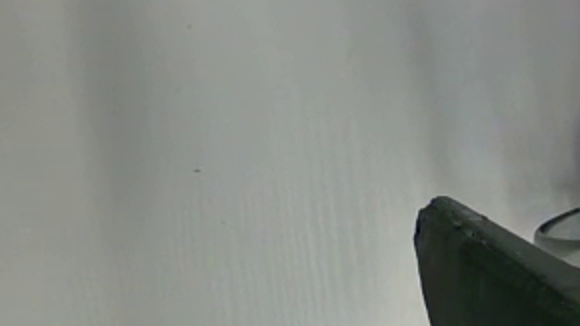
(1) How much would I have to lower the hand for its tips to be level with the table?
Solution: 18.2 cm
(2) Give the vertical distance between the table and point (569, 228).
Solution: 2.6 cm
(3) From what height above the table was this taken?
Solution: 32.8 cm
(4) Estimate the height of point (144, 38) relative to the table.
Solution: 0.0 cm
